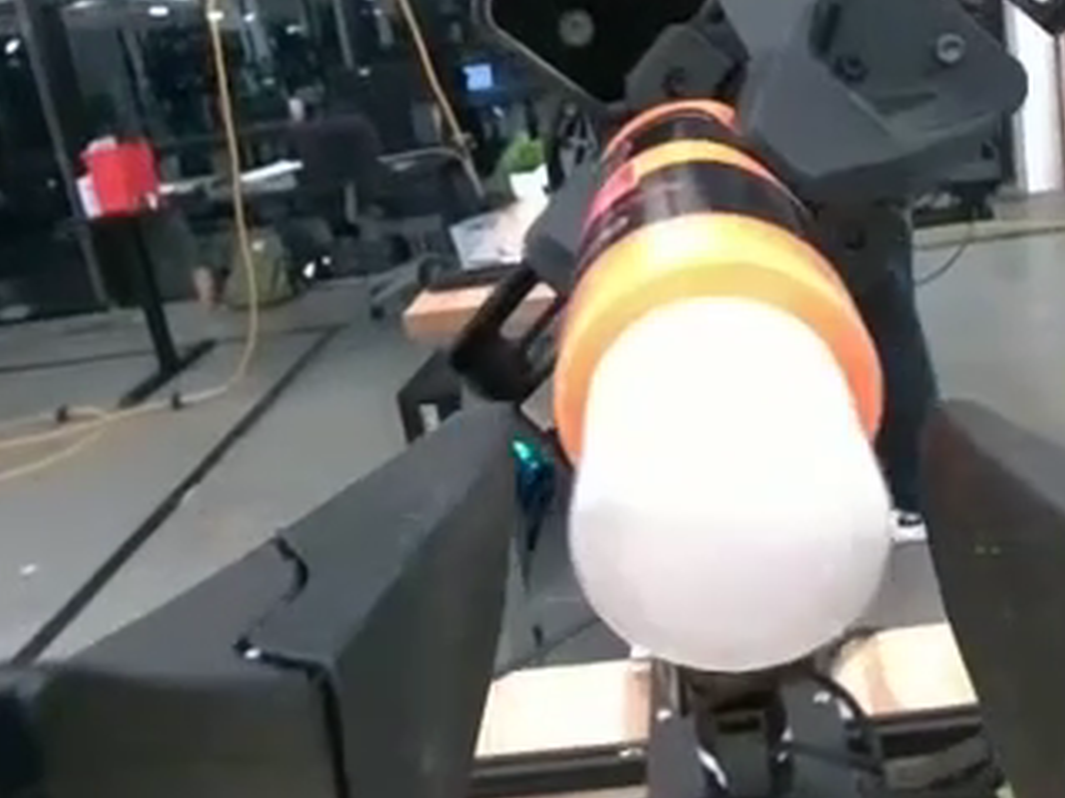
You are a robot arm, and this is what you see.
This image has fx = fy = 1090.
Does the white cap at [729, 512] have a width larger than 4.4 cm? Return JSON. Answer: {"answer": false}
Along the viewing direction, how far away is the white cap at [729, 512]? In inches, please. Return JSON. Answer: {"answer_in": 3.6}
